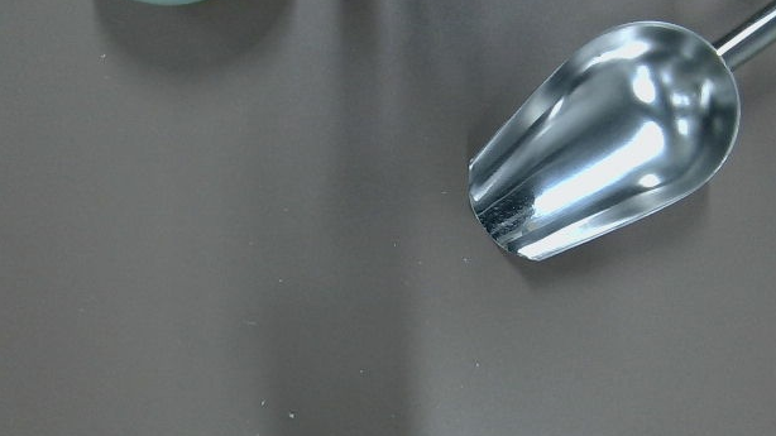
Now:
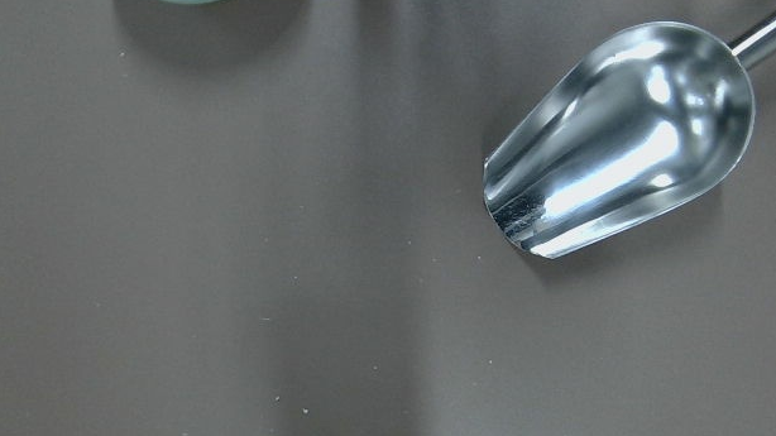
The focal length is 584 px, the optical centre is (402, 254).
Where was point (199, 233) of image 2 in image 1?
[183, 236]
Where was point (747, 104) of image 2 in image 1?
[732, 104]
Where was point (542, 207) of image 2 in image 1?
[530, 208]
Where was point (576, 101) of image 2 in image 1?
[563, 100]
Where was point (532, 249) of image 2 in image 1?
[519, 251]
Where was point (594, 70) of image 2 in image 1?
[580, 69]
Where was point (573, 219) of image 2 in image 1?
[560, 220]
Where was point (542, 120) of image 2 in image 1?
[528, 120]
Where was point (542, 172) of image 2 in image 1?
[529, 172]
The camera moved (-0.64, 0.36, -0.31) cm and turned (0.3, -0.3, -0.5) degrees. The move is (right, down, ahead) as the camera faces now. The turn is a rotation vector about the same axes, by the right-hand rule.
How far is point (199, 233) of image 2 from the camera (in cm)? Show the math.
Same point in image 1: (183, 236)
Lens distortion: small
With the camera's turn undone = (183, 236) rotated by (-0.3, 0.3, 0.5) degrees = (187, 237)
Disparity in x = 187 - 199 = -12 px
Pixels from centre = 187 - 402 = -215 px
Depth = (focal length * move right - pixels from centre * move ahead) / disparity = (584 * (-0.64) - (-215) * (-0.31)) / (-12) = (-373.76 - 66.65) / (-12) = -440.41 / (-12) = 36.7 cm
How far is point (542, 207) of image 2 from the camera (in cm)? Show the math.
Same point in image 1: (530, 208)
Lens distortion: small
With the camera's turn undone = (530, 208) rotated by (-0.3, 0.3, 0.5) degrees = (534, 212)
Disparity in x = 534 - 542 = -8 px, too small to triangulate
Depth by eye ~ 34.1 cm
